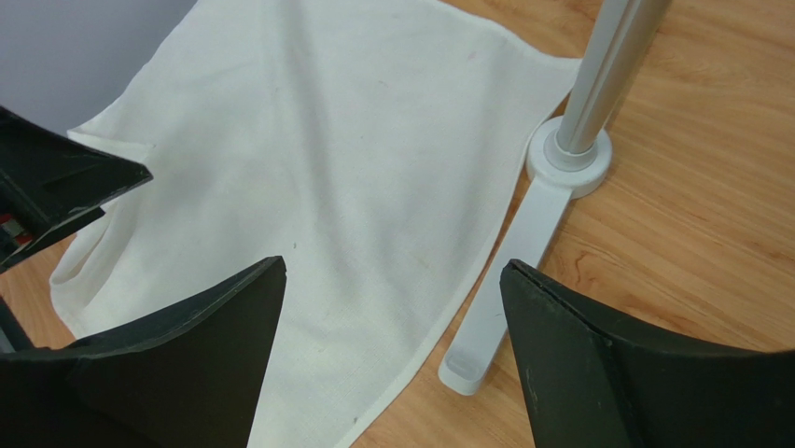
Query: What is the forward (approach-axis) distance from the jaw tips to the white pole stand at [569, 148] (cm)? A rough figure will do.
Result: 13 centimetres
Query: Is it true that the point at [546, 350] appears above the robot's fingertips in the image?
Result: no
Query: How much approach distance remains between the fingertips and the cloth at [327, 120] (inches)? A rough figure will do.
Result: 9 inches
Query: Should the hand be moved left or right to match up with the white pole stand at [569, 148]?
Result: right
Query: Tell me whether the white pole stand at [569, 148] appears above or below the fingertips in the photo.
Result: above
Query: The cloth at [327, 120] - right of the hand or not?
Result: no
